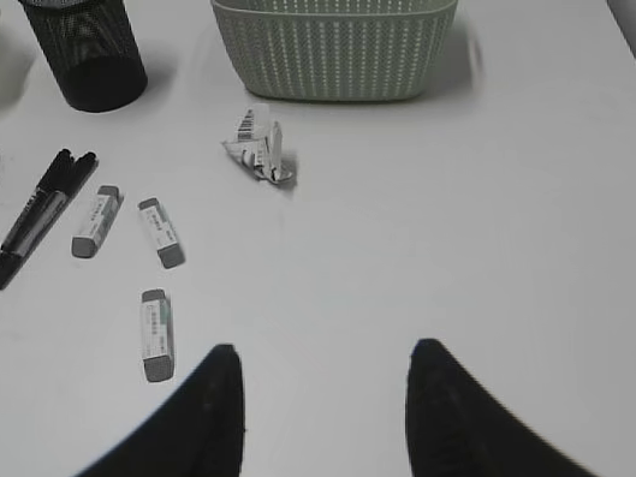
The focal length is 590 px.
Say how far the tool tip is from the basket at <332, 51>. The gap is 0.388 m.
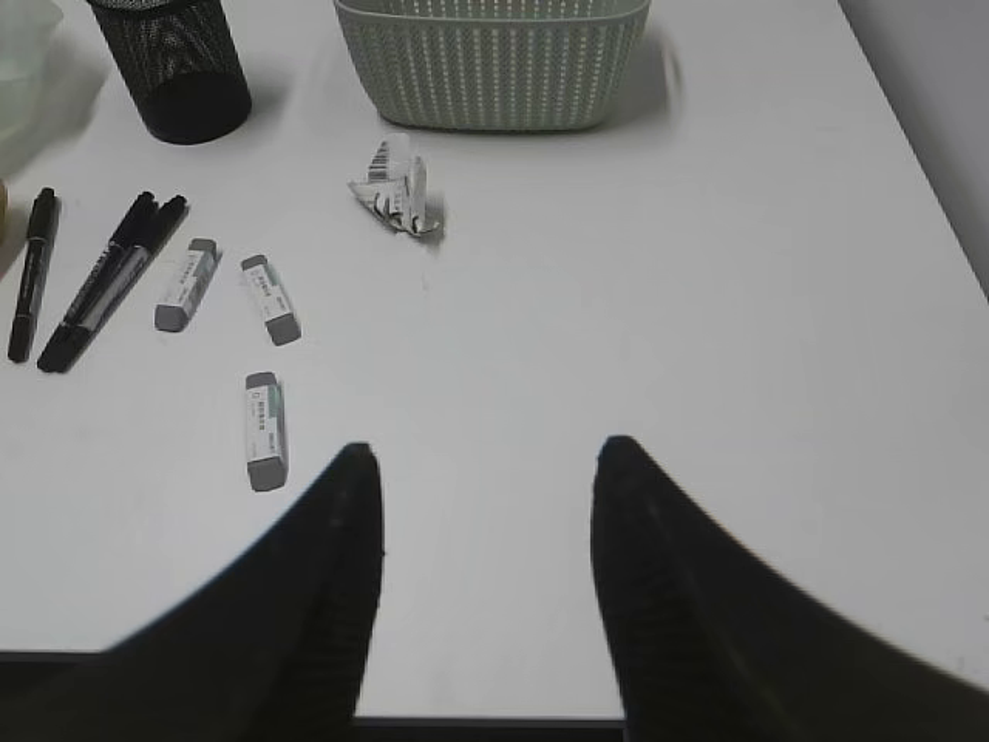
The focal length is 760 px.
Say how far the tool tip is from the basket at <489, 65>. The gap is 0.389 m.
